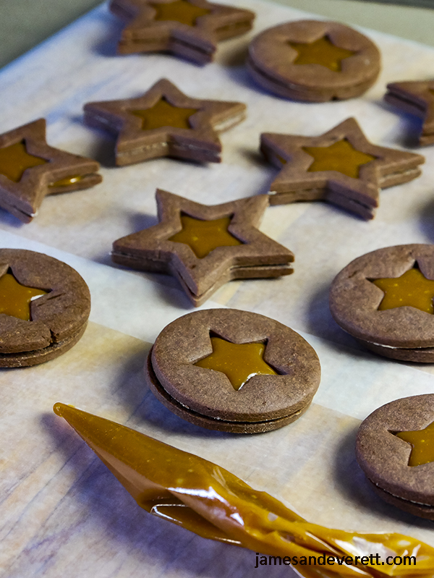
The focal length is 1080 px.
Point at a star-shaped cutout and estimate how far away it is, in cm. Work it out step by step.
Position in the image: (218, 258)
Edges: (113, 245), (291, 252)
Span in the image = sqrt((291 - 113)**2 + (252 - 245)**2) = 178 px
Actual span ~ 7.0 cm
Distance = focal length * actual span / span in the image = 1080 * 7.0 / 178 = 42.5 cm
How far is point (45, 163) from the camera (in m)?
0.46
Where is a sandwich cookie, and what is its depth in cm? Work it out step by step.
Position in the image: (232, 371)
Edges: (148, 359), (319, 381)
Span in the image = sqrt((319 - 148)**2 + (381 - 359)**2) = 172 px
Actual span ~ 5.9 cm
Distance = focal length * actual span / span in the image = 1080 * 5.9 / 172 = 37.0 cm
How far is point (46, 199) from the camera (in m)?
0.46
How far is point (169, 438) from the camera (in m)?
0.36
